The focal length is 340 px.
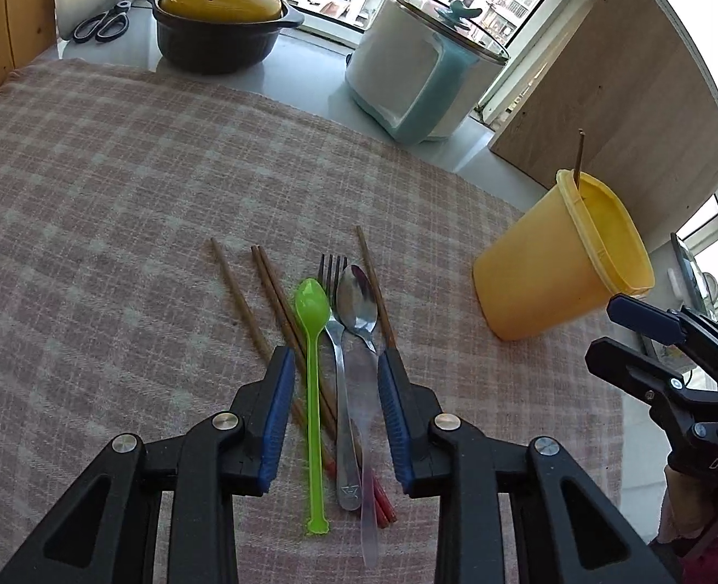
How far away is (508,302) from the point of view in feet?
0.914

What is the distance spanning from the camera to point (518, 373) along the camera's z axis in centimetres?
30.2

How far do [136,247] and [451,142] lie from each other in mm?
408

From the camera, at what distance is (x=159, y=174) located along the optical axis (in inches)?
9.01

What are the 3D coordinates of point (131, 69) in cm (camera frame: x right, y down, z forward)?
(-25.5, -25.0, 25.5)

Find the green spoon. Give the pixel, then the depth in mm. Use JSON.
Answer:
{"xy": [311, 365], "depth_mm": 216}

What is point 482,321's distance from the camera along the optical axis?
0.308 meters

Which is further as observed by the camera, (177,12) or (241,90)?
(241,90)

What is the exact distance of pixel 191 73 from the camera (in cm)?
29.2

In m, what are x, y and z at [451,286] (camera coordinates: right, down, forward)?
(0.087, -0.005, 0.308)

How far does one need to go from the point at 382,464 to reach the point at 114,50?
54.1 centimetres

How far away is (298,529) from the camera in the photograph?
17.5cm

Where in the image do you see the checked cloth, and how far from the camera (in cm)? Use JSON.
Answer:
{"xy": [113, 200], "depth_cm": 20.3}

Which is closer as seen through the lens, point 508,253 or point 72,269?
point 72,269

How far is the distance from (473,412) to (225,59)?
433mm

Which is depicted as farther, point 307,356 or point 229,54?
point 229,54

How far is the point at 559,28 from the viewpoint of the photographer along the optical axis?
1.050ft

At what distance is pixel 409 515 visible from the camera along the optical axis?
20.6 cm

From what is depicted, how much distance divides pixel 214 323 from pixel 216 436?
15.1cm
